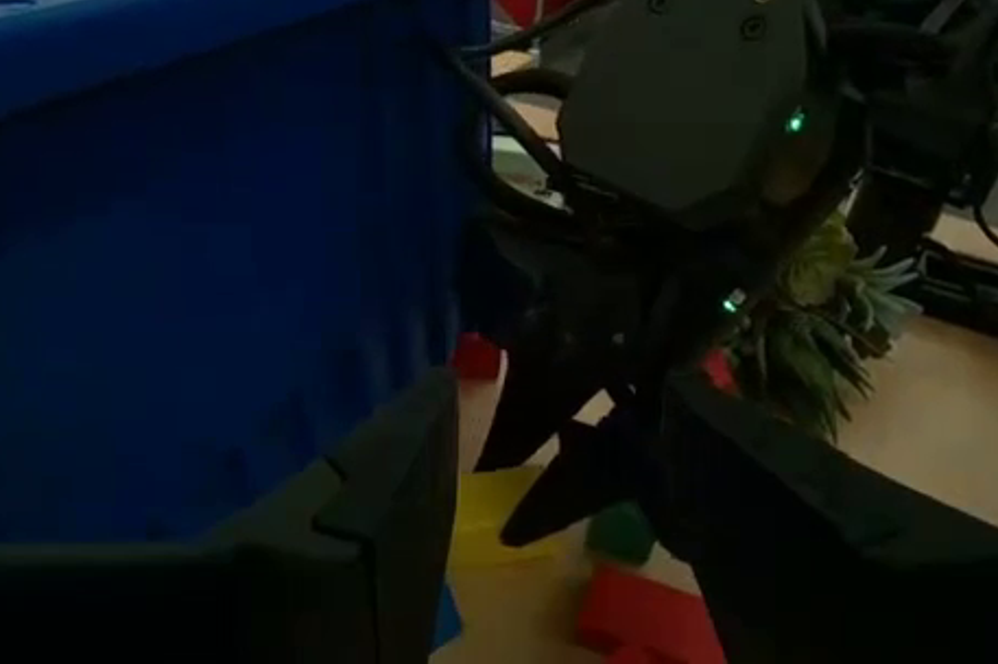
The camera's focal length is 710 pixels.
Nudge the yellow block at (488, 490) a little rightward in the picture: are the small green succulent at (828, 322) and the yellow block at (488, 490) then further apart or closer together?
Closer together.
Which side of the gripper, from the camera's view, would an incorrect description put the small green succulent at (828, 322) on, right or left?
Left.
